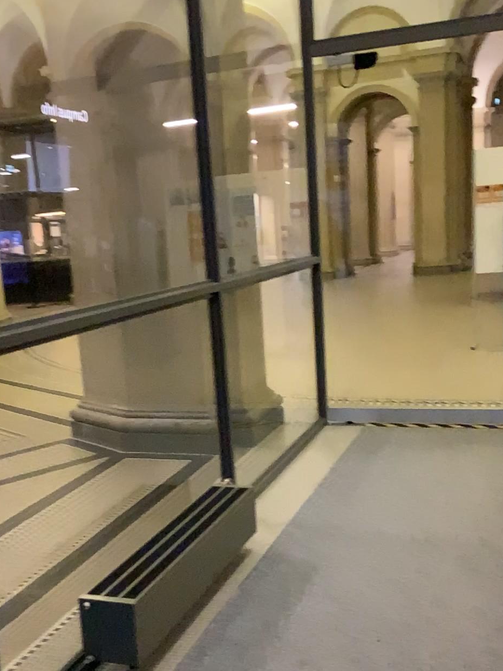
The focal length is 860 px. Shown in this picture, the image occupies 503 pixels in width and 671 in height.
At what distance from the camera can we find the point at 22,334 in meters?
2.41

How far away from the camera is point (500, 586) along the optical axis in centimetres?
315

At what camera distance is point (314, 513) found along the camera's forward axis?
401 cm

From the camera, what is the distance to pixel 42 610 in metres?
3.17

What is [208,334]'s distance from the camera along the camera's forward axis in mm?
3984

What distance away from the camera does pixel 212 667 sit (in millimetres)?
2663

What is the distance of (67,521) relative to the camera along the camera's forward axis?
4.14 metres

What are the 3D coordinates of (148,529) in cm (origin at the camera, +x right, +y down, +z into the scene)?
(-38, 71, 311)

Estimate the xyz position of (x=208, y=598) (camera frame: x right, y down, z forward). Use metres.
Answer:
(-0.16, 0.99, 3.17)

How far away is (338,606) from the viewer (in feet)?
10.0

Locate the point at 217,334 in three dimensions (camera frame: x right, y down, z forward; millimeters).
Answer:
(-162, -1, 4006)

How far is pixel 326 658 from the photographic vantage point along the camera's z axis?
8.82 ft
